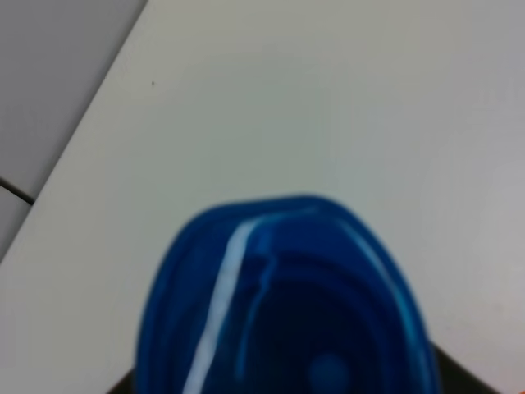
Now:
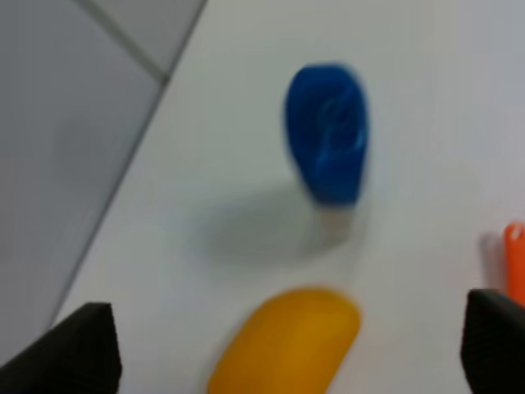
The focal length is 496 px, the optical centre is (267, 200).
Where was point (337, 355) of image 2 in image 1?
out of view
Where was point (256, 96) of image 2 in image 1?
[166, 207]
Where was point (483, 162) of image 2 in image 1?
[481, 292]
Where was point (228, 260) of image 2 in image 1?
out of view
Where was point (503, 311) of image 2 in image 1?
on the gripper
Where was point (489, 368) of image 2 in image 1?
on the gripper
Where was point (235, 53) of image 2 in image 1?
[139, 153]
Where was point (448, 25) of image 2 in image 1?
[409, 112]
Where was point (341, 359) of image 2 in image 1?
out of view
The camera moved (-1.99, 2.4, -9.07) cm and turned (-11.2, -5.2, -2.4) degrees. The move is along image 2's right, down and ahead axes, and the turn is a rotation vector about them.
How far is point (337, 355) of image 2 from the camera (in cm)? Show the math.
Match in image 1: out of view, so can't triangulate
Depth: about 26.6 cm
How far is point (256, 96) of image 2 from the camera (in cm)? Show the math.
Match in image 1: (166, 207)
Lens distortion: small
Corrected for the turn = (166, 207) rotated by (11.2, 5.2, 2.4) degrees = (213, 106)
Disparity in x = 213 - 256 = -43 px
Pixels from centre = 213 - 267 = -54 px
Depth = (focal length * move right - pixels from centre * move ahead) / disparity = (496 * (-1.99) - (-54) * (-9.07)) / (-43) = (-987.04 - 489.78) / (-43) = -1476.82 / (-43) = 34.3 cm
